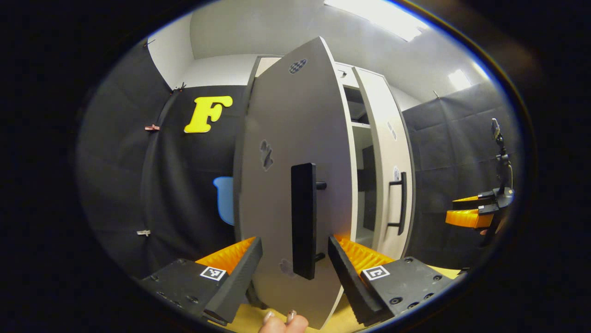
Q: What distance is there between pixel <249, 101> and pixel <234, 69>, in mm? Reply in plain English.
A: In the real scene, pixel <249, 101> and pixel <234, 69> are separated by 1006 millimeters, point to point.
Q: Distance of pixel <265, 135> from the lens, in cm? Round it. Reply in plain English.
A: Pixel <265, 135> lies at roughly 28 centimeters from the camera.
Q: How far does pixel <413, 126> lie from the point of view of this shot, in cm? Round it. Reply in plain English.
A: The distance from the camera to pixel <413, 126> is 81 centimeters.
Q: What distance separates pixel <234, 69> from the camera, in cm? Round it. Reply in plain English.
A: Pixel <234, 69> appears at a camera distance of 91 centimeters.
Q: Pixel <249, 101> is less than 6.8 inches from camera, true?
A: No
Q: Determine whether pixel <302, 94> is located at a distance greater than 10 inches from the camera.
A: No
